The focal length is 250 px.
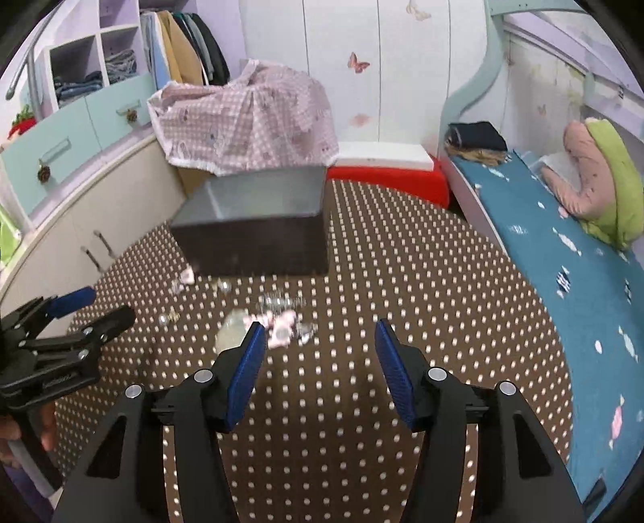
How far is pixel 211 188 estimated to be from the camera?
0.24 metres

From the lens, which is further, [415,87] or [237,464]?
[415,87]

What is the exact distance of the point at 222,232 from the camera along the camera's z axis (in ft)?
0.65

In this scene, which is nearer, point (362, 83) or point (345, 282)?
point (345, 282)

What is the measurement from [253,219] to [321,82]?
4.583ft

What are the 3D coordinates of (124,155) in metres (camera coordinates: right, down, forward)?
(-0.675, -0.395, 0.611)

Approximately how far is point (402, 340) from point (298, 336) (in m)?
0.08

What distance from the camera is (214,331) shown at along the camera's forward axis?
0.20 meters

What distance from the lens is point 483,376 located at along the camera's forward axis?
0.14 meters

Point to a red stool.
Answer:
(390,177)

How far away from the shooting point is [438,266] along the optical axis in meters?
0.22

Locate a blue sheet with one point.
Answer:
(563,257)

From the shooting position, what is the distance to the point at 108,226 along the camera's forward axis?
58.9 cm

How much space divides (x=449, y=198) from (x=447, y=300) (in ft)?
4.09

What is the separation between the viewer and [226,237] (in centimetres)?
20.2

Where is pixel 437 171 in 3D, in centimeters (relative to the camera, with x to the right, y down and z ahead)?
(63.1, -50.6, 113.0)

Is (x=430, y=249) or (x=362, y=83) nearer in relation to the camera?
(x=430, y=249)

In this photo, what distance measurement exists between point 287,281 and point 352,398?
0.396 feet

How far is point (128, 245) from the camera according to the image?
0.69 metres
